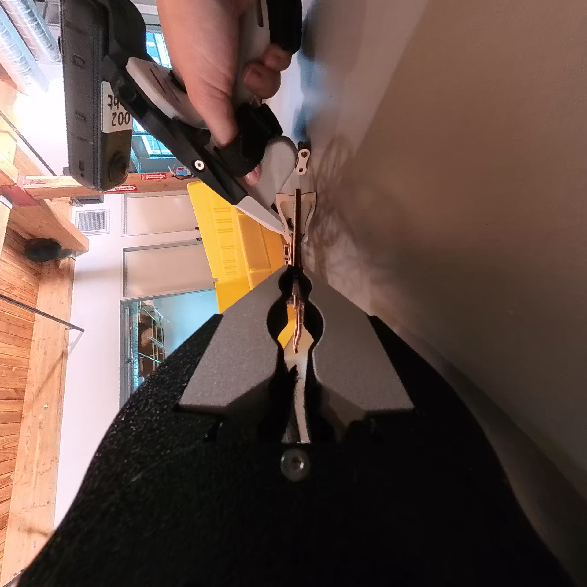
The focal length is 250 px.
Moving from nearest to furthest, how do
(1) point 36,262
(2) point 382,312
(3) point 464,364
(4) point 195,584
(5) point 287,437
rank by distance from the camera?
(4) point 195,584
(3) point 464,364
(2) point 382,312
(5) point 287,437
(1) point 36,262

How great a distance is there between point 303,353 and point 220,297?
0.989 feet

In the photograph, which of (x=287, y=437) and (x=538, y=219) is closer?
(x=538, y=219)

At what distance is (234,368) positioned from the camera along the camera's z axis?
0.074m

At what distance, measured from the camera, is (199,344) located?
8.3 centimetres

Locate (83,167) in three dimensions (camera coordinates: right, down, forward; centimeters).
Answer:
(-15.6, -9.4, 18.3)

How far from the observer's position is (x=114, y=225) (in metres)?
4.320

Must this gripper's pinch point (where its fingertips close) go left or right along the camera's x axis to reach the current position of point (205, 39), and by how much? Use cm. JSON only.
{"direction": "left", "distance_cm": 4.7}

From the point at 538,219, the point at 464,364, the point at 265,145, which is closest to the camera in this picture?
the point at 538,219

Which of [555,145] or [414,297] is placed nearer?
[555,145]

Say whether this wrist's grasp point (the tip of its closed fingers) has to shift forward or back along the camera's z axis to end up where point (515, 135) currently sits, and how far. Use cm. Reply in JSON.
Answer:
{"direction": "back", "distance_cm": 9.2}

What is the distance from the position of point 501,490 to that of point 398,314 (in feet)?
0.233

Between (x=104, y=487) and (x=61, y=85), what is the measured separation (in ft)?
19.156

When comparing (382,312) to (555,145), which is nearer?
(555,145)

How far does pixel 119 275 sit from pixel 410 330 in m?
4.873

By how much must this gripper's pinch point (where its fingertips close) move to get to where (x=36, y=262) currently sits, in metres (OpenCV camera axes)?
(-3.808, -0.445, 3.497)

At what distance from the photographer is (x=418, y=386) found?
0.070 meters

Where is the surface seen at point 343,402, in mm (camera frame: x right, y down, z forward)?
(13, 29, 66)

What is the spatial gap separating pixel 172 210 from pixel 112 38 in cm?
526.7

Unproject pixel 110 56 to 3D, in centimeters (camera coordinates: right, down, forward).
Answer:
(-10.3, -13.3, 13.9)

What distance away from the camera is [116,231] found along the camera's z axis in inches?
169.20

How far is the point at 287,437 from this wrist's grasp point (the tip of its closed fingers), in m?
0.345

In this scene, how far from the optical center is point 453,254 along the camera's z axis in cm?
8.1

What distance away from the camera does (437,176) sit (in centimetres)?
8.2

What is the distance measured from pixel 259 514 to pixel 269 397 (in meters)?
0.029

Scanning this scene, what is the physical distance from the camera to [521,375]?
6.7 centimetres

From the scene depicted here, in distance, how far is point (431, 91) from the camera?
0.261 feet
